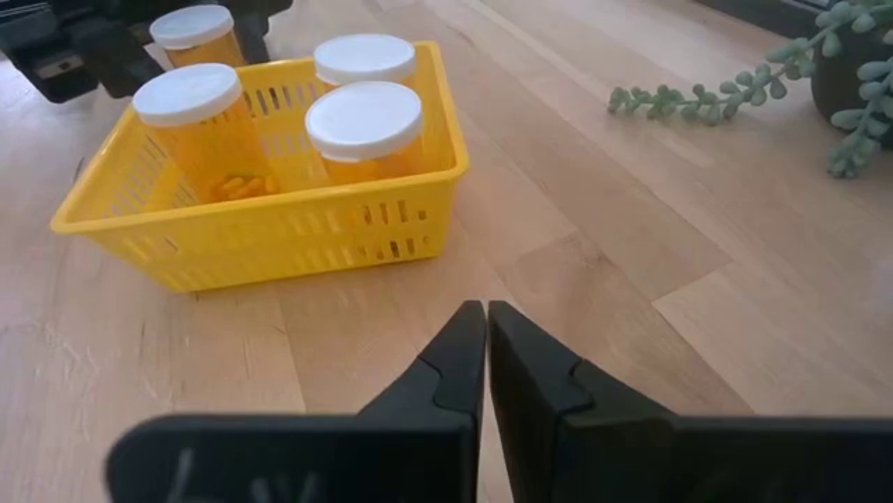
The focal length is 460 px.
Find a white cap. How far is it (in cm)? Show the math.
Position in the image: (364, 118)
Opposite edges: (308, 132), (420, 108)
Size in pixels = √((420 − 308)² + (132 − 108)²) = 115 px
True size ≈ 4.4 cm
Depth = focal length × true size ÷ size in pixels = 460 × 4.4 ÷ 115 = 17.6 cm
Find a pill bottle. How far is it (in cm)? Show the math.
Position in the image: (190, 105)
Opposite edges: (168, 152), (252, 120)
Size in pixels = √((252 − 168)² + (152 − 120)²) = 90 px
True size ≈ 3.9 cm
Depth = focal length × true size ÷ size in pixels = 460 × 3.9 ÷ 90 = 19.9 cm
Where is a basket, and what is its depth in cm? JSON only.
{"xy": [317, 229], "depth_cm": 18.5}
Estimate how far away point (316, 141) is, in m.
0.175
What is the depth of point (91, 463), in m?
0.163
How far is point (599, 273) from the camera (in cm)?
20.3
